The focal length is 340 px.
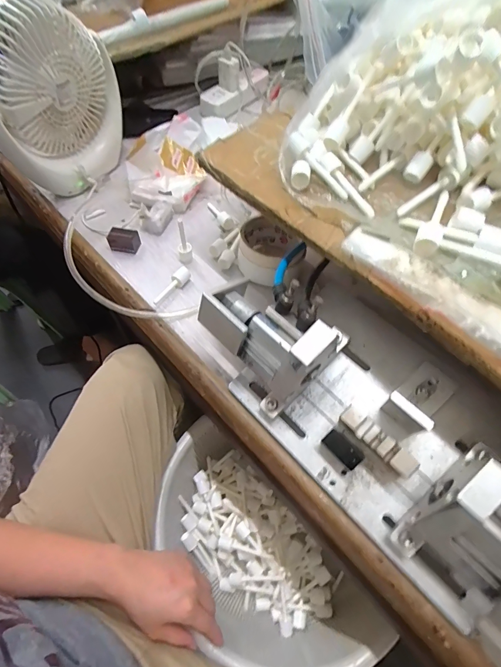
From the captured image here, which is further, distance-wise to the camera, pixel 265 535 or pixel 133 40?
pixel 133 40

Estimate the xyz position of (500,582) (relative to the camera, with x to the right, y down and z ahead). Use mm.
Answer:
(168, 169, 227)

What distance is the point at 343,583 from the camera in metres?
0.542

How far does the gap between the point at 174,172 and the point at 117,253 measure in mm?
155

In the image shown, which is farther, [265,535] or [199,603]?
[265,535]

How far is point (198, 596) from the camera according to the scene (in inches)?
13.74

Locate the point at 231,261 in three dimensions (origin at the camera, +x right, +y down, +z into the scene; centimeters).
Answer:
(-2.7, -9.5, 46.5)

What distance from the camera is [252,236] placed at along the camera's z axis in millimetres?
479

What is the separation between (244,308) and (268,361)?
2.40 inches

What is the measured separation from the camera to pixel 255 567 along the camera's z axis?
1.580 ft

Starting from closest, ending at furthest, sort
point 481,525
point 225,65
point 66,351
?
point 481,525 → point 225,65 → point 66,351

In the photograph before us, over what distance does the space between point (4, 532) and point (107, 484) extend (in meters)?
0.117

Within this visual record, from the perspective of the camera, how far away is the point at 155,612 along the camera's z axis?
32.5 centimetres

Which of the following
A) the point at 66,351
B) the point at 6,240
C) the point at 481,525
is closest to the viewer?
the point at 481,525

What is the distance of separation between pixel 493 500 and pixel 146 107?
2.575ft

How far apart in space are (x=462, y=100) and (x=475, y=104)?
11 mm

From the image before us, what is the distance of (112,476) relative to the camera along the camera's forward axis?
41.5 cm

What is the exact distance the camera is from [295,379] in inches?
11.91

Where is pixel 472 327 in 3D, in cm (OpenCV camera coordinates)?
(15.0, -0.3, 23.9)

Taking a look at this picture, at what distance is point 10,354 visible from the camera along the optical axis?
45.63 inches

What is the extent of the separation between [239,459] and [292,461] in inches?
11.25

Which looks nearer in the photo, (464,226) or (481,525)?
(481,525)

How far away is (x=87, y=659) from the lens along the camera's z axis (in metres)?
0.272
